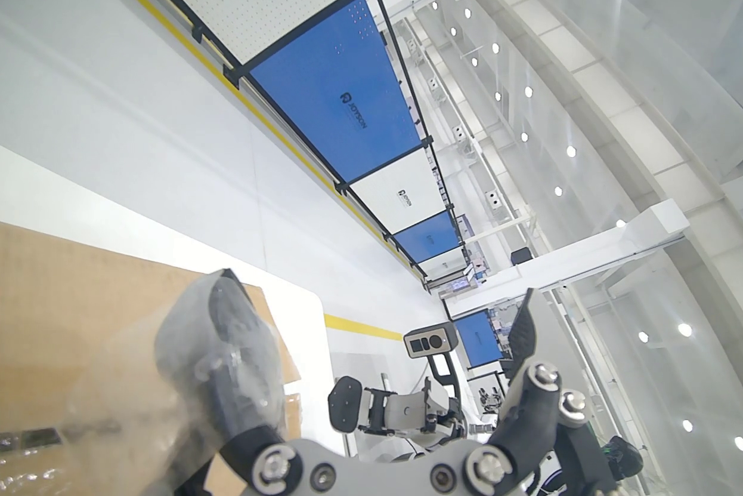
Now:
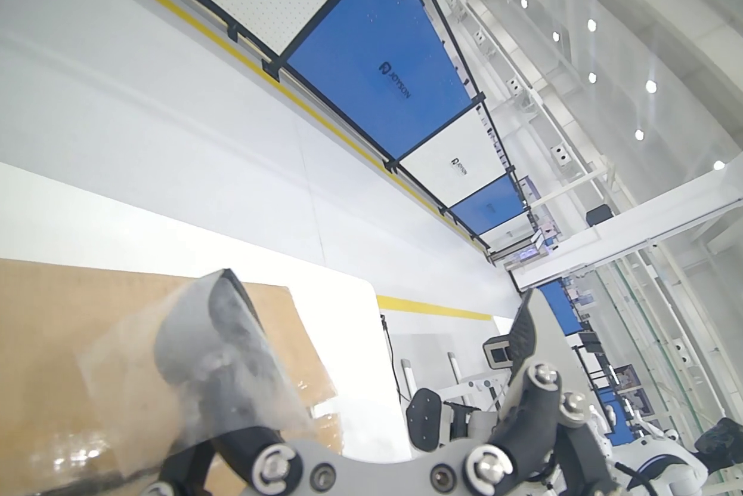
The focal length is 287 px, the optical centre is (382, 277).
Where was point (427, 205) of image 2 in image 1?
[372, 230]
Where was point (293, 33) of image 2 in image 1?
[259, 47]
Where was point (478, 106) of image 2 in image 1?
[426, 146]
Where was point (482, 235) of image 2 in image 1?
[420, 263]
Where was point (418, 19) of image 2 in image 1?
[380, 57]
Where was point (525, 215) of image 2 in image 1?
[459, 249]
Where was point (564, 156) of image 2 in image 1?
[496, 201]
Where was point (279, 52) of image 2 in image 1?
[242, 62]
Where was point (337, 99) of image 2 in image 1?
[296, 117]
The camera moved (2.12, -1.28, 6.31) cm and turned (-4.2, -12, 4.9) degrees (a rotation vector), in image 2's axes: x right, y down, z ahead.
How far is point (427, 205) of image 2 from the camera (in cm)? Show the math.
Match in image 1: (372, 230)
Lens distortion: small
Corrected for the turn = (372, 230) rotated by (4.2, 12, -4.9) degrees = (428, 206)
Shift in x = 428 - 427 = 1 px, too small to triangulate
Depth ≈ 363.0 cm
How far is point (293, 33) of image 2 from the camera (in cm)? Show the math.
Match in image 1: (259, 47)
Lens distortion: too large to triangulate
Depth ≈ 176.6 cm
